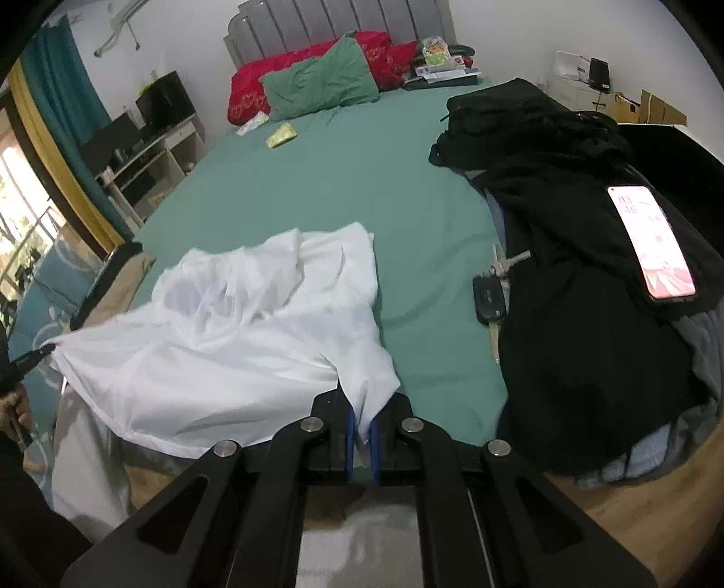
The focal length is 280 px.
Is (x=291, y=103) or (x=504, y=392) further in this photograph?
(x=291, y=103)

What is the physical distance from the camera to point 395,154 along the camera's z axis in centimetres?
53.7

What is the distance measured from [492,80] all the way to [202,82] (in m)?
1.96

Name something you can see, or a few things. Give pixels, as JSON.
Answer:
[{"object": "shirt", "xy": [235, 326]}, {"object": "lit phone", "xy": [652, 244]}]

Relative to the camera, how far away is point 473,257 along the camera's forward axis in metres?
0.32

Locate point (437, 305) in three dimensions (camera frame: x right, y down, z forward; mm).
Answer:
(87, 7, 297)

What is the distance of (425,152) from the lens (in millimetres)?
514

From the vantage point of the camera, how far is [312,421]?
0.262ft

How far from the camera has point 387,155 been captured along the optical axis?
21.46 inches

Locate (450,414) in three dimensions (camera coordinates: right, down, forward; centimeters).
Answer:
(8.2, 10.2, 22.3)

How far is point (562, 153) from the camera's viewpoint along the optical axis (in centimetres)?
27.0

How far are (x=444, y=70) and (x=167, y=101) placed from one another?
1.80 metres

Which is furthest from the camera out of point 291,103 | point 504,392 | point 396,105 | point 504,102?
point 291,103

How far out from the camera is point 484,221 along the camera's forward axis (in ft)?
1.15

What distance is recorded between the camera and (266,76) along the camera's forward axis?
108.2 centimetres

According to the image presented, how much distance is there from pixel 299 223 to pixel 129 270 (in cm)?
48.0

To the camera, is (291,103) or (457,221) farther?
(291,103)

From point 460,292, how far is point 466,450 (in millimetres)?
248
